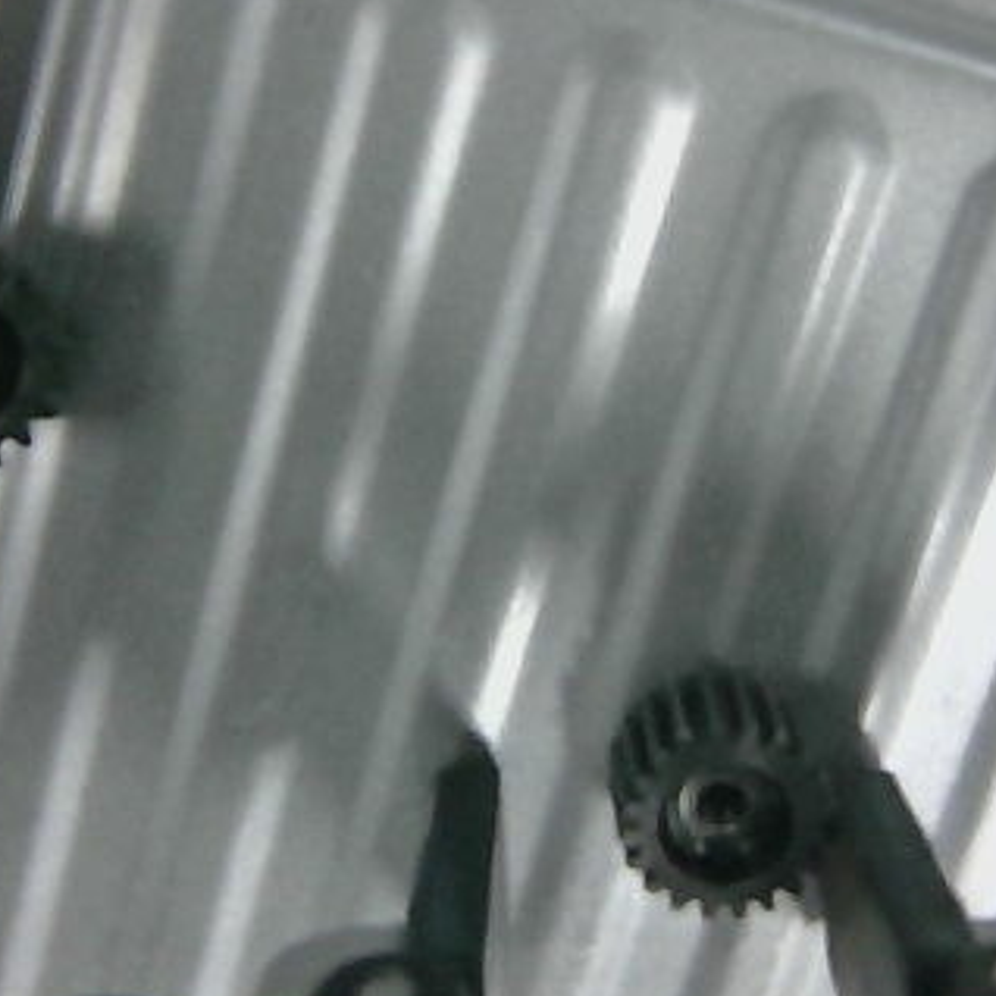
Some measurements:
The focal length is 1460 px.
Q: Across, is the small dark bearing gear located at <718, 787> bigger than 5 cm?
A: no
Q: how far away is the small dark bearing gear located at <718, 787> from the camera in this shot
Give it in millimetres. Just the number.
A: 144
